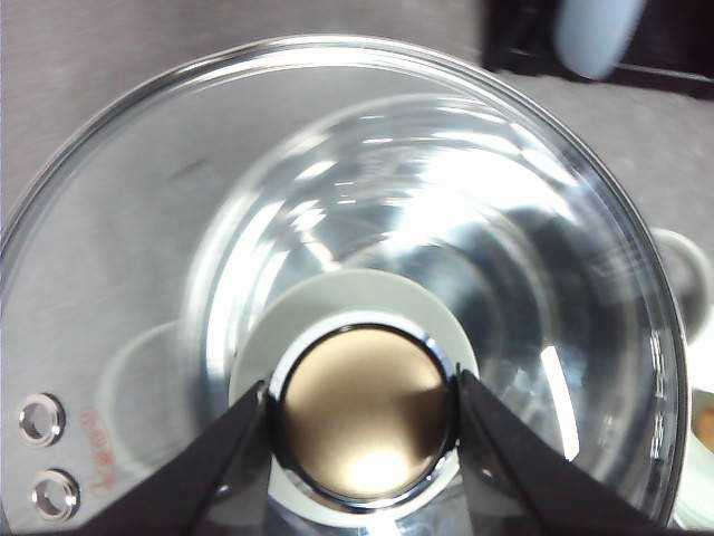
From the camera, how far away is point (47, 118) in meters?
0.353

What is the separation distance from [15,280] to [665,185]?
441mm

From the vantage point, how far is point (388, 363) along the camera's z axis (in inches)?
4.13

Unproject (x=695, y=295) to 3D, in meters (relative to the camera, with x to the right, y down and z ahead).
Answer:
(0.181, 0.016, 0.285)

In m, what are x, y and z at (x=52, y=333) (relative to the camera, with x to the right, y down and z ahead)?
(-0.216, 0.045, 0.346)

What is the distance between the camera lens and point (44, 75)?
0.355 meters

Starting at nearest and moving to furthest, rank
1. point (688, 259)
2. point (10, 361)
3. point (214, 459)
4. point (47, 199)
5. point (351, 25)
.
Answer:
point (214, 459) < point (47, 199) < point (688, 259) < point (10, 361) < point (351, 25)

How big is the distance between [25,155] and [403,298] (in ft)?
1.103

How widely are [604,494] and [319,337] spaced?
58 mm

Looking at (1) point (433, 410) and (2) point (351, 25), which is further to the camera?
(2) point (351, 25)

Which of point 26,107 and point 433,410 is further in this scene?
point 26,107

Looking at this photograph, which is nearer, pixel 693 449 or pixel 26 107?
pixel 26 107

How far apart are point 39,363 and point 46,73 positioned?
0.201 metres

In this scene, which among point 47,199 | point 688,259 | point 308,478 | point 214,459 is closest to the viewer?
point 214,459

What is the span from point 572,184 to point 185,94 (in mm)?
145

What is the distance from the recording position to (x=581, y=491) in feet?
0.234

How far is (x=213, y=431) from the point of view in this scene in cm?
8.6

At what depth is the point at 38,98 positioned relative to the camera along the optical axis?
0.353m

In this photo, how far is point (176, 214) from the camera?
33.6cm

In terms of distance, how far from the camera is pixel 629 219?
182 millimetres

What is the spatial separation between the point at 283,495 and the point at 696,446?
0.384m

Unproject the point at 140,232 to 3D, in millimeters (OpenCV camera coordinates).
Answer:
(-157, -23, 344)

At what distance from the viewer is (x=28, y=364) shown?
34.2 cm
